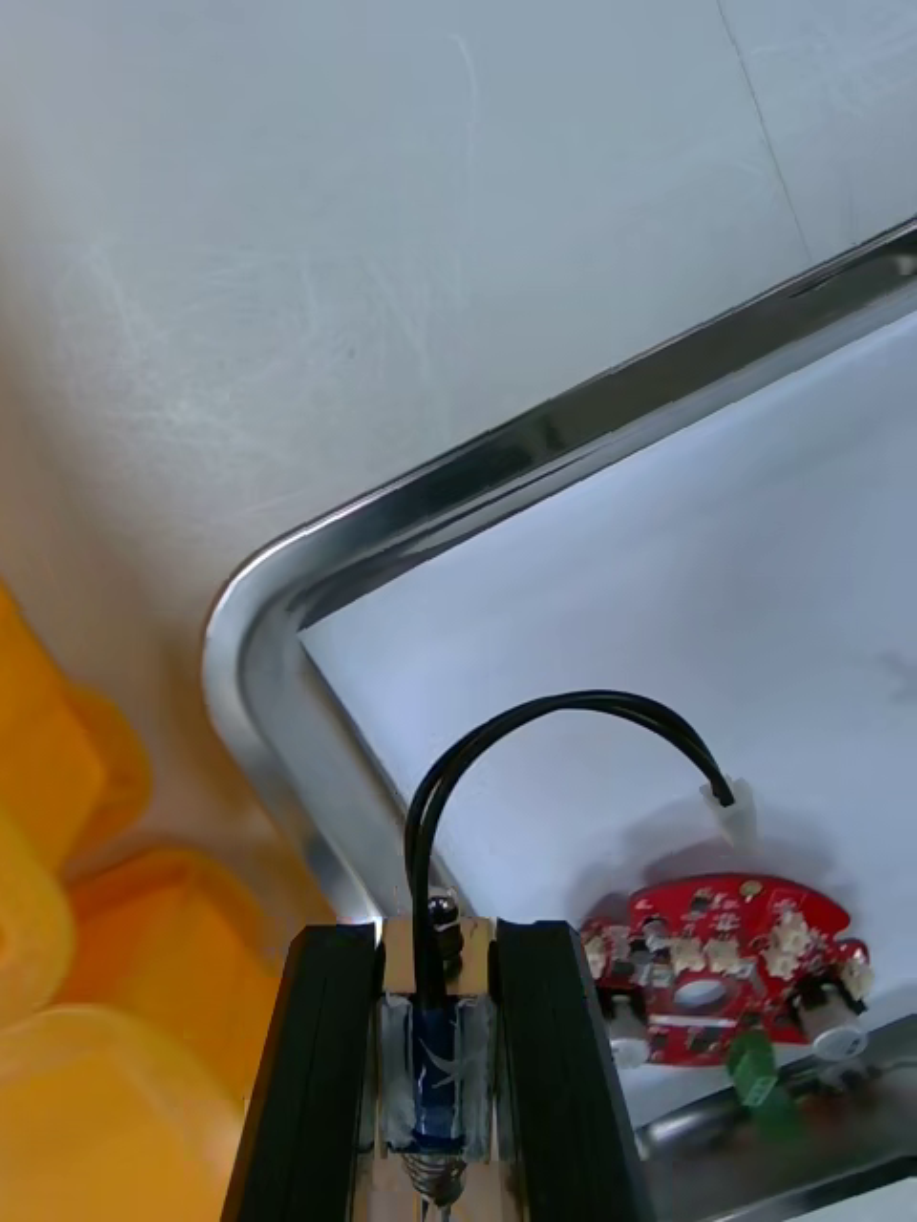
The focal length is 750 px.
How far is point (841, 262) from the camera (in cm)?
15.1
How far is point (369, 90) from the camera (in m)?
0.170
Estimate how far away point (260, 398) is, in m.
0.189
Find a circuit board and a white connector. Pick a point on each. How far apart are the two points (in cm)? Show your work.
Circuit board: pixel (698, 965), depth ≈ 21.5 cm
White connector: pixel (740, 825), depth ≈ 22.1 cm
Gap across the image ≈ 4.1 cm
Depth gap = 22.1 - 21.5 = 0.6 cm
Total distance = sqrt(gap across the image^2 + depth gap^2) = sqrt(4.1^2 + 0.6^2) = 4.1 cm
